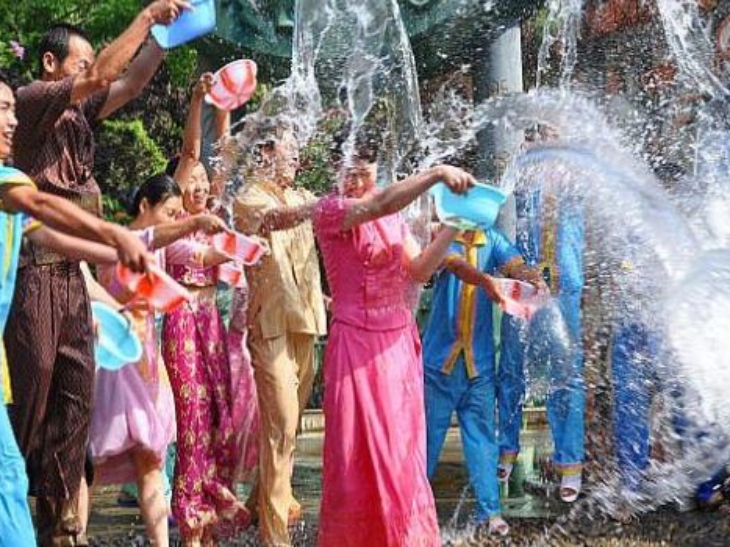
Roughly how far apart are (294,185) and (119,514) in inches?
73.2

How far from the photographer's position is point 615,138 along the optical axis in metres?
6.51

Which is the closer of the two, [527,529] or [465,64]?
[527,529]

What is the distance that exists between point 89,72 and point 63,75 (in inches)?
18.2

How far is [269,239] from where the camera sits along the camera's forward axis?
689cm

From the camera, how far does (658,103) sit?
7.02 metres

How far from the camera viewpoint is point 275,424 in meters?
6.64

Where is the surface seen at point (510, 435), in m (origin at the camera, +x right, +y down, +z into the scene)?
(0.69, 0.77, 7.59)

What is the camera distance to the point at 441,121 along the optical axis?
7075 mm

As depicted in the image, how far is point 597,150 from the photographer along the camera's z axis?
6.44 meters

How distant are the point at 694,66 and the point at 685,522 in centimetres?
210

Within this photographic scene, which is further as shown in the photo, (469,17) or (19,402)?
(469,17)

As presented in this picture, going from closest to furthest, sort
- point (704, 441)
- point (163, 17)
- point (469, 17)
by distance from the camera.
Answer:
point (163, 17), point (704, 441), point (469, 17)

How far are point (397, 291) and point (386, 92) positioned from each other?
3.89 ft

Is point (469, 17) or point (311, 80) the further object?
point (469, 17)

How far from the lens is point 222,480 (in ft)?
21.9

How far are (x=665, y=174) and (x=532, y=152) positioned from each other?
56 centimetres

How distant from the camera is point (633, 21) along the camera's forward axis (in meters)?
7.35

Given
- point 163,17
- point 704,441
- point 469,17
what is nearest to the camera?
point 163,17

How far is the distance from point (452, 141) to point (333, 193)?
4.60ft

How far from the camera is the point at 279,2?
26.2ft

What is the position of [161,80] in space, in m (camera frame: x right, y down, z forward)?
(-2.00, -1.90, 15.83)

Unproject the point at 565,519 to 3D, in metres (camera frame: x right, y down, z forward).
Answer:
(0.89, 1.09, 7.08)
